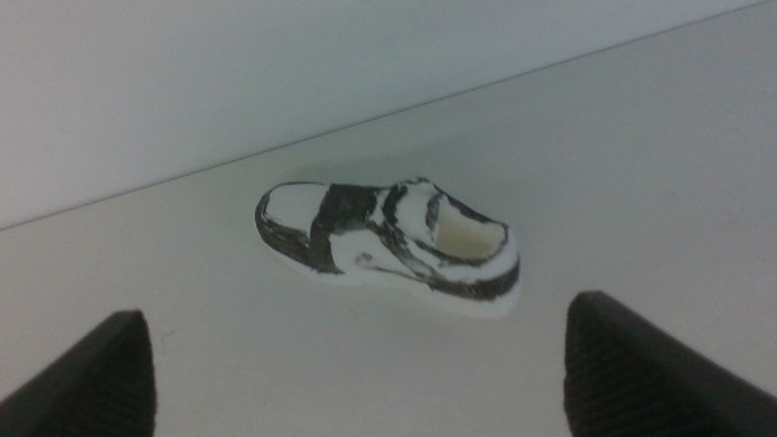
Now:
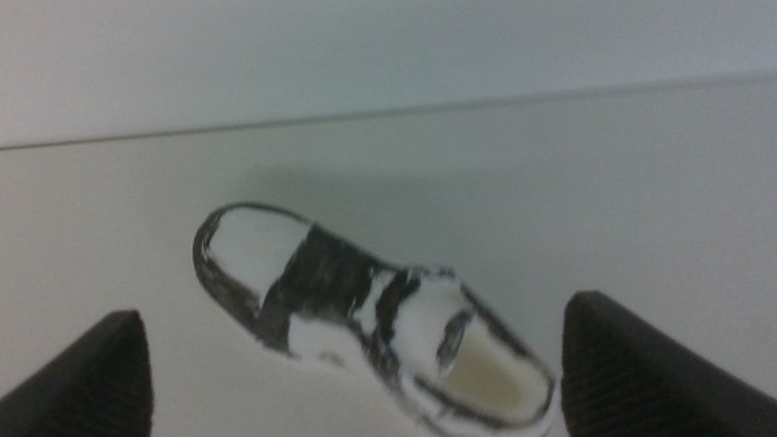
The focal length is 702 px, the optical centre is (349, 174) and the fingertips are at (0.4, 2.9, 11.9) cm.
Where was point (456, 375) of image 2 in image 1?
[443, 240]
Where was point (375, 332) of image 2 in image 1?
[384, 222]
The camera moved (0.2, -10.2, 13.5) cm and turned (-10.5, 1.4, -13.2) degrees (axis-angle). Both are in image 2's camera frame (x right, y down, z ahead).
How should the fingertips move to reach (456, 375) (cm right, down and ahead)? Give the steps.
Match in image 1: (443, 240)
Lens distortion: small
With the camera's turn undone = (443, 240) rotated by (10.5, -1.4, 13.2) degrees = (423, 130)
Shift in y = 130 - 375 = -245 px
Pixels from centre = 130 - 174 = -44 px
Depth = (focal length * move down - pixels from centre * move ahead) / shift = (702 * (-10.2) - (-44) * 13.5) / (-245) = (-7160.4 - (-594)) / (-245) = -6566.4 / (-245) = 26.8 cm
Right of the camera = (x - centre x) * depth / focal length = (456 - 349) * 26.8 / 702 = 4.1 cm
Down from the camera = (y - centre y) * depth / focal length = (375 - 174) * 26.8 / 702 = 7.7 cm
Offset = (right, down, depth) - fingertips = (4.1, 7.7, 26.8) - (0.4, 2.9, 11.9) = (3.7, 4.8, 14.9) cm
Between the fingers? no
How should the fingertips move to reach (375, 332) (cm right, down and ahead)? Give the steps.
Match in image 1: (384, 222)
Lens distortion: small
With the camera's turn undone = (384, 222) rotated by (10.5, -1.4, 13.2) degrees = (370, 99)
Shift in y = 99 - 332 = -233 px
Pixels from centre = 99 - 174 = -75 px
Depth = (focal length * move down - pixels from centre * move ahead) / shift = (702 * (-10.2) - (-75) * 13.5) / (-233) = (-7160.4 - (-1012.5)) / (-233) = -6147.9 / (-233) = 26.4 cm
Right of the camera = (x - centre x) * depth / focal length = (375 - 349) * 26.4 / 702 = 1.0 cm
Down from the camera = (y - centre y) * depth / focal length = (332 - 174) * 26.4 / 702 = 5.9 cm
Offset = (right, down, depth) - fingertips = (1.0, 5.9, 26.4) - (0.4, 2.9, 11.9) = (0.6, 3.0, 14.5) cm
Between the fingers? no
